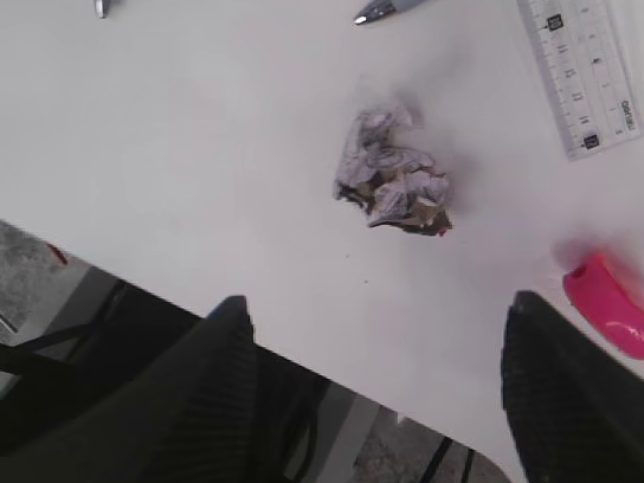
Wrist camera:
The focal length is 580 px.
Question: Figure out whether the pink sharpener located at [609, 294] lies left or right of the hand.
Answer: right

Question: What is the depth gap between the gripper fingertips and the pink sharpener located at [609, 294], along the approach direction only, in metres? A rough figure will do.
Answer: approx. 0.08 metres

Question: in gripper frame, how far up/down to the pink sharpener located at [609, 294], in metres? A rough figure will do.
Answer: 0.05 metres down

